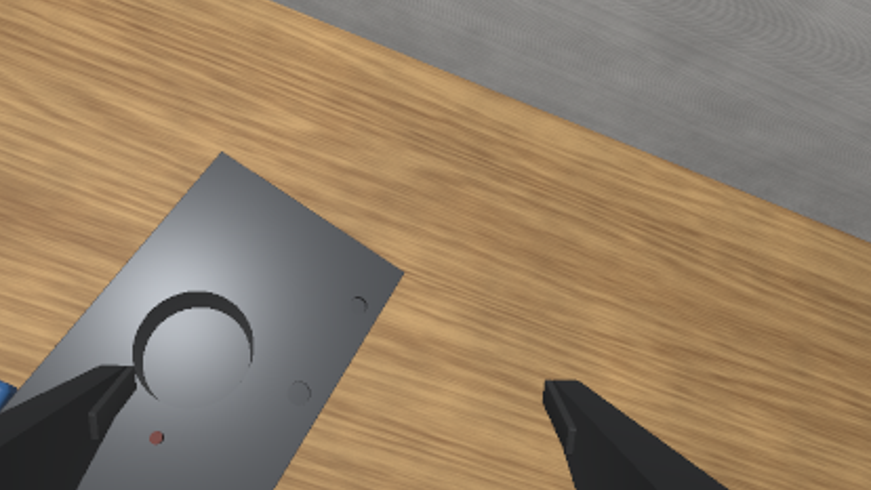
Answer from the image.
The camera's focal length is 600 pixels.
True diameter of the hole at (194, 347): 5.3cm
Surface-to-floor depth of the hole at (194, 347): 3.9cm
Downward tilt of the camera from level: 64 deg
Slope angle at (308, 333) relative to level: 0 deg
